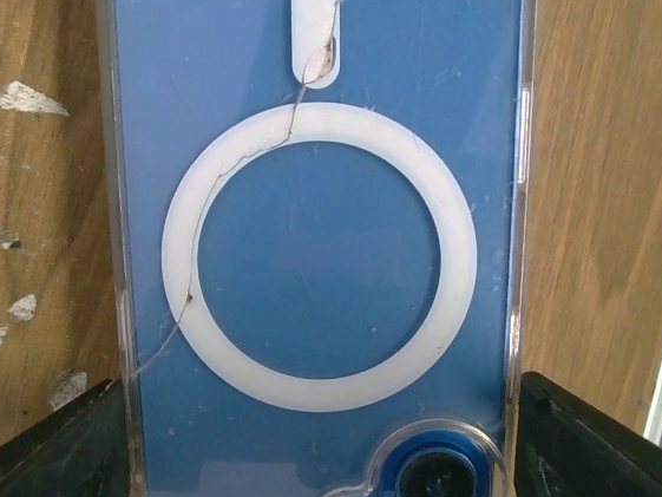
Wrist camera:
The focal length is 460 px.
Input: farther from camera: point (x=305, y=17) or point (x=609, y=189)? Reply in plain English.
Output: Ranking point (x=305, y=17) and point (x=609, y=189) by depth, the farther comes out as point (x=609, y=189).
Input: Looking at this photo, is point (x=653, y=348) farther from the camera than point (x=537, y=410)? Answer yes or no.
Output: Yes
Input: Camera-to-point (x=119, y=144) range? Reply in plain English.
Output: From the lens, point (x=119, y=144) is about 78 mm away.
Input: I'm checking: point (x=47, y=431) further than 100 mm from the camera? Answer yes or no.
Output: No
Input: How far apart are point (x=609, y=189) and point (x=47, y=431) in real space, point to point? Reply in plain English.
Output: Between point (x=609, y=189) and point (x=47, y=431), the distance is 166 mm.
